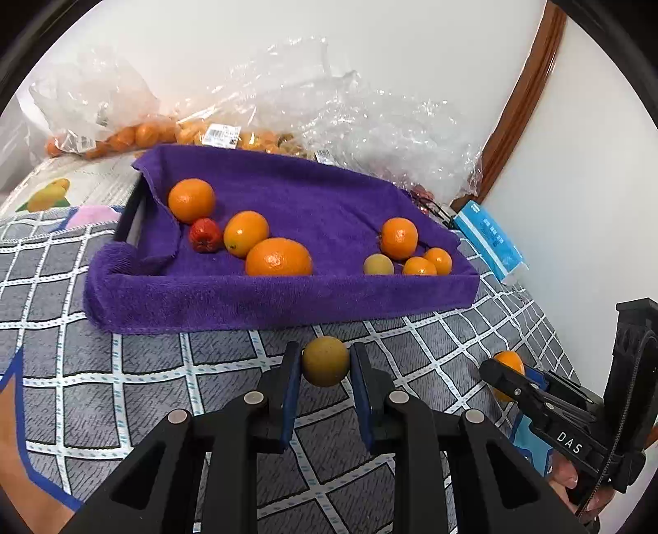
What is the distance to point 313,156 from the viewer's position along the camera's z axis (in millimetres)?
335

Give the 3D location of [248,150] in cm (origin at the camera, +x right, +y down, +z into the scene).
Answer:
(-8.7, -15.5, 25.1)

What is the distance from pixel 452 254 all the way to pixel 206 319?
0.878ft

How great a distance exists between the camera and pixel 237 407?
6.9 centimetres

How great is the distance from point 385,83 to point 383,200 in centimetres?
28.0

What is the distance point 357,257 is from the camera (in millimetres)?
233

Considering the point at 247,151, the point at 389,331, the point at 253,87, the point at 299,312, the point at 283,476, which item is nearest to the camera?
the point at 283,476

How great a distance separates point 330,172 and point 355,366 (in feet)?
0.910

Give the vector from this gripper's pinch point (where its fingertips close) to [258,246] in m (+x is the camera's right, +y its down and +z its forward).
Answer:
(-0.039, -0.057, 0.012)

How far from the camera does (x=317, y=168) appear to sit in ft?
0.978

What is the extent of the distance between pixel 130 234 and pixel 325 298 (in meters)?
0.139

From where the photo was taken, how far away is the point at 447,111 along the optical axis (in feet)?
0.834

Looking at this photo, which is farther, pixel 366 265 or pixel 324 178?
pixel 324 178

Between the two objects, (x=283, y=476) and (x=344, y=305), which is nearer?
(x=283, y=476)

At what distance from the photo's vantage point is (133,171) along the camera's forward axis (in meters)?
0.207

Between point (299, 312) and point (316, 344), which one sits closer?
point (316, 344)

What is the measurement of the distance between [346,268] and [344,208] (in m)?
0.117

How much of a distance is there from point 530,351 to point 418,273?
0.219 metres

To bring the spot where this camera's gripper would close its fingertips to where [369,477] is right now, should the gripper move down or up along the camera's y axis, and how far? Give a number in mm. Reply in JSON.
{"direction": "down", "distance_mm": 64}

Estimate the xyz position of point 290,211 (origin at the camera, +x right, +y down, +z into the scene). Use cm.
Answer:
(-3.4, -7.6, 24.8)

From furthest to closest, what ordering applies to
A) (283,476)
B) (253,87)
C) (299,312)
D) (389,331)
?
(253,87)
(389,331)
(299,312)
(283,476)

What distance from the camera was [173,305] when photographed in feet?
0.356

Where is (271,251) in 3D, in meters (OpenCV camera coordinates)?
(-0.030, -0.019, 0.140)

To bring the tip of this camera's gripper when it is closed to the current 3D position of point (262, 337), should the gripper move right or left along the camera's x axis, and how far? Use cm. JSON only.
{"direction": "left", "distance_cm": 3.6}

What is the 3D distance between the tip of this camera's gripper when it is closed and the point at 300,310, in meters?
0.029

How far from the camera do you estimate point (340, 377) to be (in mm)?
108

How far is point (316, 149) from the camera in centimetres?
33.6
